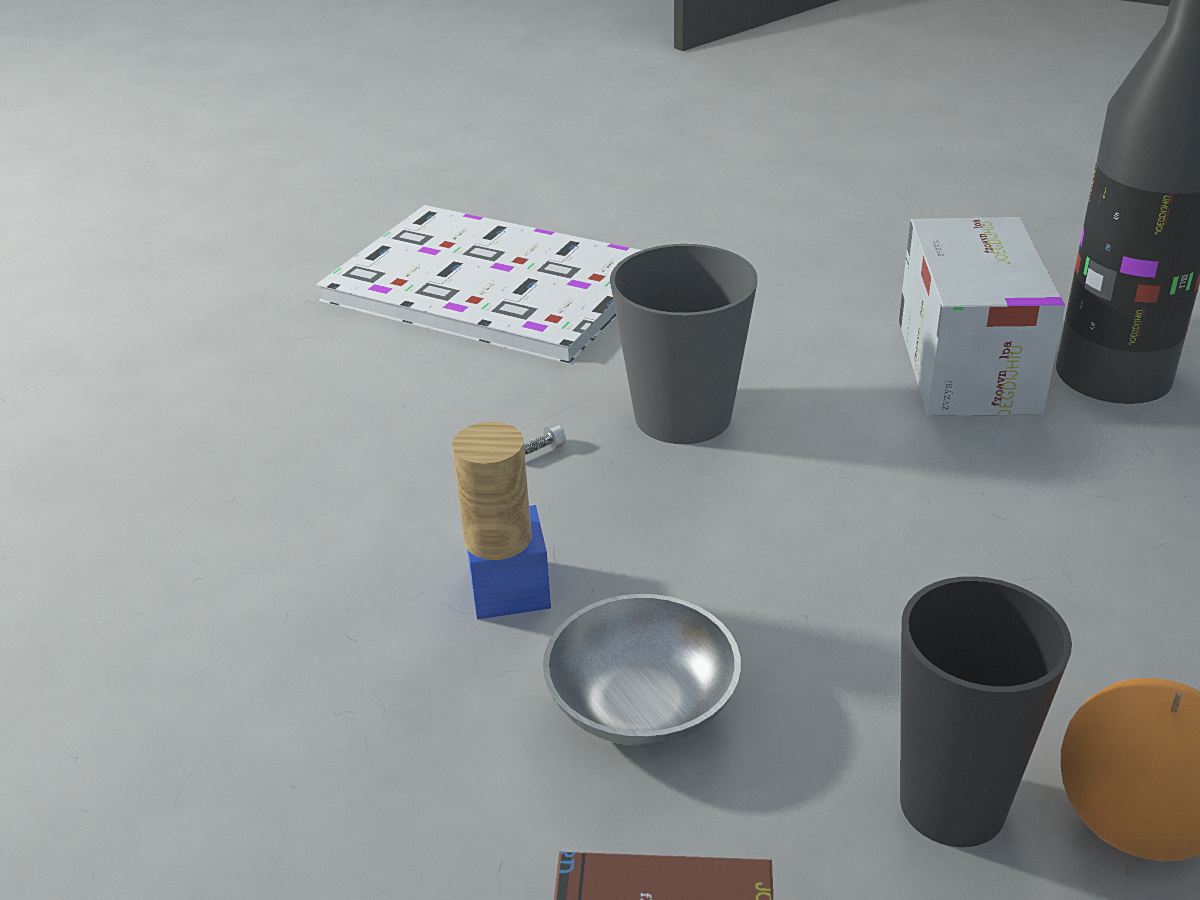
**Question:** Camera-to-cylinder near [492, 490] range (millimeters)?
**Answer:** About 672 mm

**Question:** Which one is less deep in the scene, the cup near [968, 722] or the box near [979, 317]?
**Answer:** The cup

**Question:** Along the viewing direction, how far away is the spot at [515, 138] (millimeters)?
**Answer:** About 1259 mm

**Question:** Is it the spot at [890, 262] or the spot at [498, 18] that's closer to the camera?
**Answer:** The spot at [890, 262]

